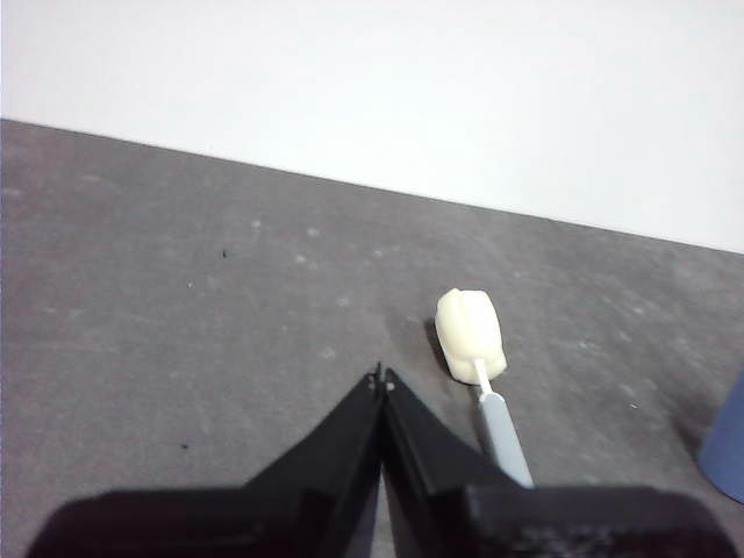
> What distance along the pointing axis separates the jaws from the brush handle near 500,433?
Still 19.5 cm.
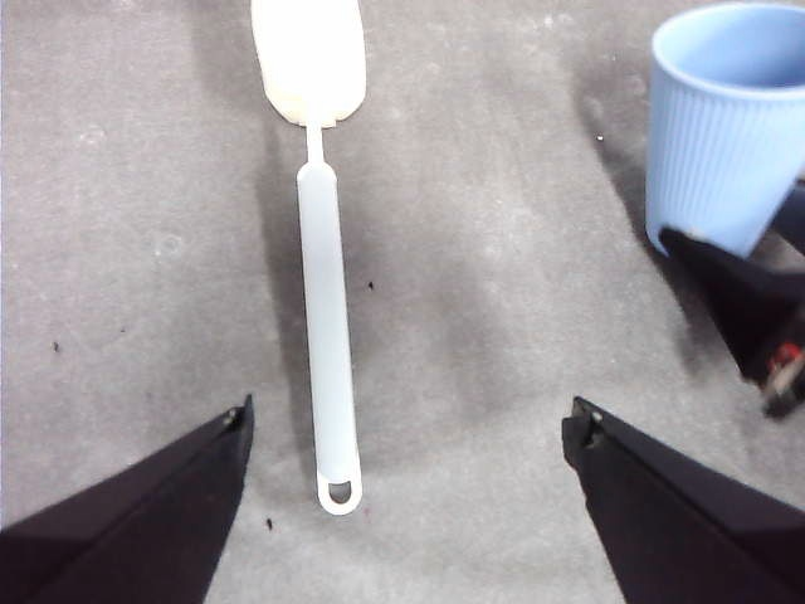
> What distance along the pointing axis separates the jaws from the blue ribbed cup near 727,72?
Still 17.6 cm.
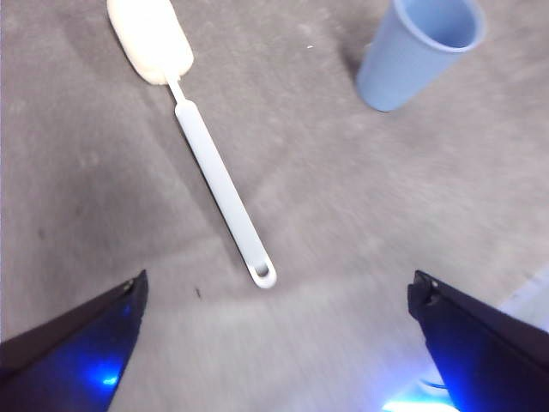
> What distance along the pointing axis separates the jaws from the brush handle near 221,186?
Still 18.9 cm.
